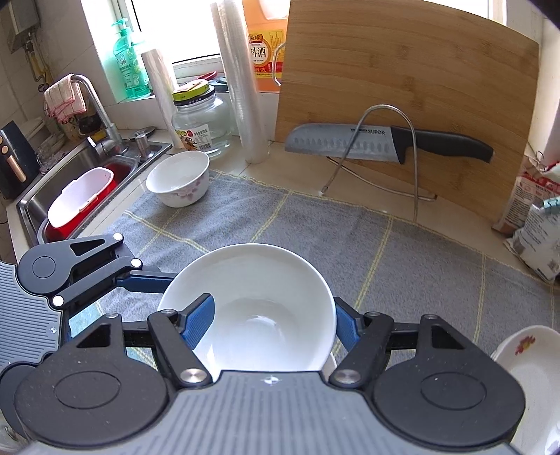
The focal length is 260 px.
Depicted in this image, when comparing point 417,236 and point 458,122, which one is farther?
point 417,236

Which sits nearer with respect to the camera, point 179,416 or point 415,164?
point 179,416

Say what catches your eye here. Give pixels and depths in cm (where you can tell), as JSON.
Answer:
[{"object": "bamboo cutting board", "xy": [402, 87], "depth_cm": 24.7}, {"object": "sink", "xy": [81, 168], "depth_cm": 79.0}, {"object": "bowl", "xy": [259, 280], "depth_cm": 15.5}, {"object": "knife", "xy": [373, 146], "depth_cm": 29.9}, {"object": "glass jar", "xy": [201, 116]}]

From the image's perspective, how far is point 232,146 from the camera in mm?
515

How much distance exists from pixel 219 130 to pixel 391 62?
0.33 m

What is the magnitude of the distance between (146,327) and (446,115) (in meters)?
0.34

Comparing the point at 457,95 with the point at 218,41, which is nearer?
the point at 457,95

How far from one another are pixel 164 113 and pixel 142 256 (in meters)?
0.33

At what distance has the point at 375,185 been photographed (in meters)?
0.37

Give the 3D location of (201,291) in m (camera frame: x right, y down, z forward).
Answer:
(-0.043, 0.031, 0.151)

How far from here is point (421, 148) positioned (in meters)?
0.26

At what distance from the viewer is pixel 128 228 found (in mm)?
396

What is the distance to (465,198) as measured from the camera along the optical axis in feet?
0.83

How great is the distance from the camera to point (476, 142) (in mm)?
204

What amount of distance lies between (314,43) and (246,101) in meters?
0.14

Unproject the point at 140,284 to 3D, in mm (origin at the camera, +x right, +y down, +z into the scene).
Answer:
(-87, 29, 156)

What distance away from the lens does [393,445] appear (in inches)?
1.33

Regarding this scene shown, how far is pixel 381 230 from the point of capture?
320 millimetres
